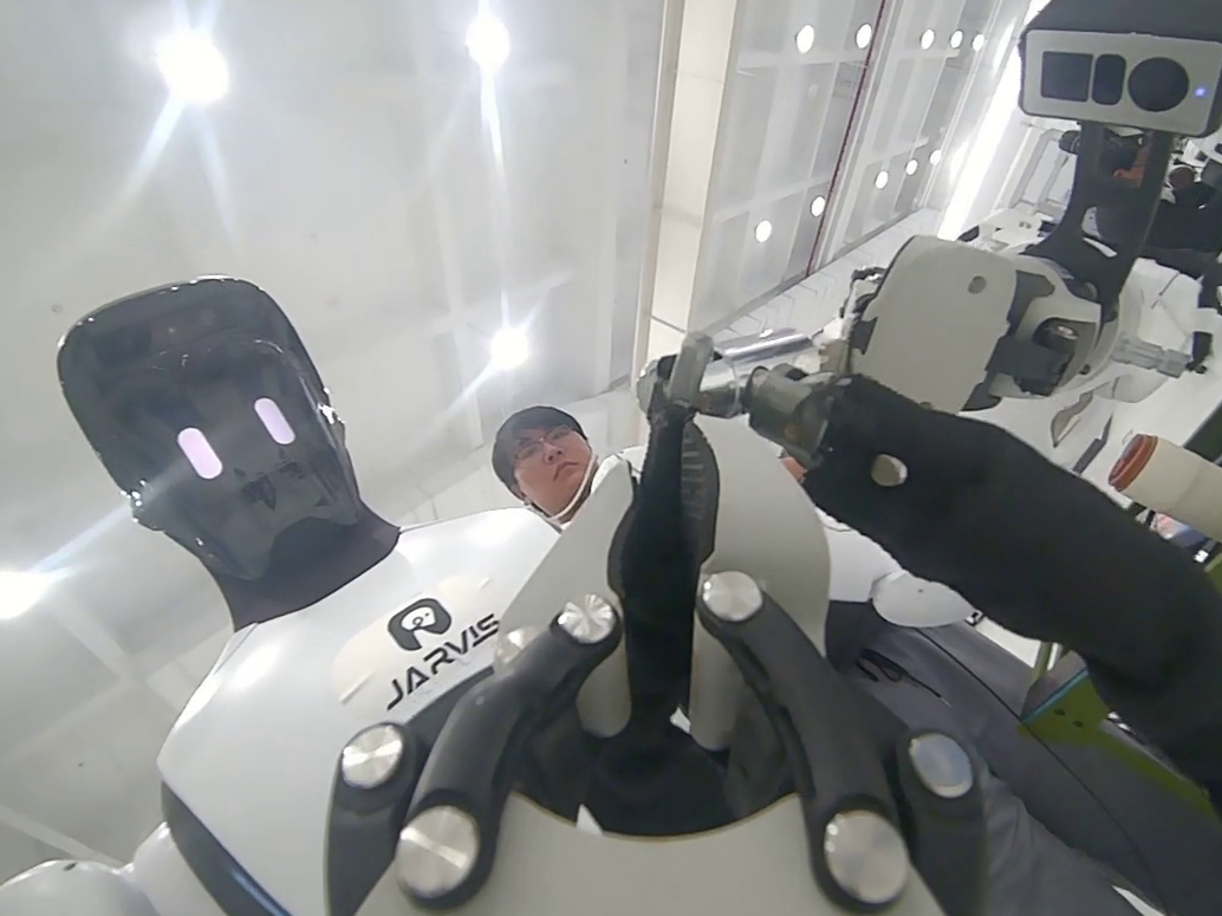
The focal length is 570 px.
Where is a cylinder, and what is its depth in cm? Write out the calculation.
Position in the image: (1154, 472)
Endpoints: (1177, 519), (1206, 461)
Apparent span = √((1206 − 1177)² + (519 − 461)²) = 65 px
Actual span ≈ 7.0 cm
Distance = focal length × actual span / apparent span = 570 × 7.0 / 65 = 61.4 cm
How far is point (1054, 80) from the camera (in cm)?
18.3
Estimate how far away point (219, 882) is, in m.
0.27
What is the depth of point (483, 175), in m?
4.08
